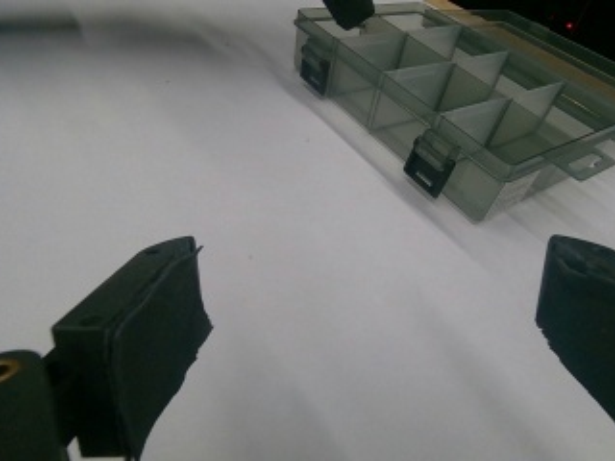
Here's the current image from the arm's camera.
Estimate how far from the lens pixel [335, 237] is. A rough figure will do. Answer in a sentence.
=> Pixel [335, 237] lies at roughly 0.21 m from the camera.
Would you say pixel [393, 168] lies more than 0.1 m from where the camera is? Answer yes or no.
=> Yes
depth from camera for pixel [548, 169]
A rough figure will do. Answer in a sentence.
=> Seen from the camera, pixel [548, 169] lies at a depth of 0.22 m.
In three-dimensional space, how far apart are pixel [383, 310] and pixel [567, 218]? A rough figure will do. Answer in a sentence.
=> distance from pixel [383, 310] to pixel [567, 218] is roughly 0.14 m
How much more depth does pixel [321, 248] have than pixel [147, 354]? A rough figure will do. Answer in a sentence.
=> The distance from the camera to pixel [321, 248] exceeds that to pixel [147, 354] by 0.13 m.
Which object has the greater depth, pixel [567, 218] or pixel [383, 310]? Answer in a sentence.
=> Between pixel [567, 218] and pixel [383, 310], the one lying at greater depth is pixel [567, 218].
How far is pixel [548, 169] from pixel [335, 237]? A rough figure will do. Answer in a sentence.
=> A straight line from pixel [548, 169] to pixel [335, 237] would be 0.13 m long.
